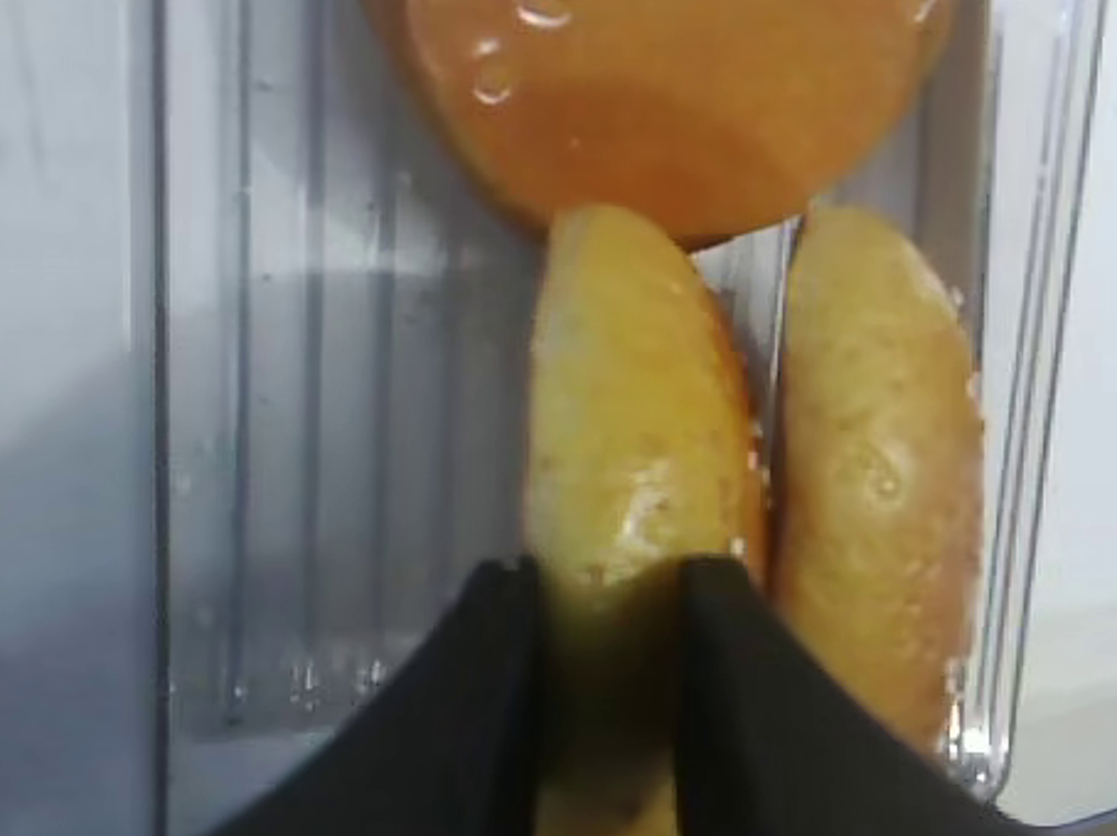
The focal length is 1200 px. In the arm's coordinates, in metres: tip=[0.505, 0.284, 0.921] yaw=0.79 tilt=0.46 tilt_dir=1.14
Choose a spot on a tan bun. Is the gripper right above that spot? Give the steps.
Tan bun: at (631, 421)
Where the gripper would land: (604, 691)
Gap right in the picture ≈ 0.005 m
Gap up in the picture ≈ 0.026 m
Picture right, in the arm's axes = (cos(yaw), sin(yaw)) = (cos(0.79), sin(0.79)) = (0.704, 0.710)
Picture up, in the arm's axes = (-sin(yaw), cos(yaw)) = (-0.710, 0.704)
Move = gap right × picture right + gap up × picture up = 0.005 × (0.704, 0.710) + 0.026 × (-0.710, 0.704) = (-0.015, 0.022) m
Goal = tip + move = (0.505, 0.284) + (-0.015, 0.022) = (0.490, 0.306) m
Distance to move = √((-0.015)² + 0.022²) = 0.027 m
Lined up (within 0.02 m)? 0.027 ≥ 0.02, so no
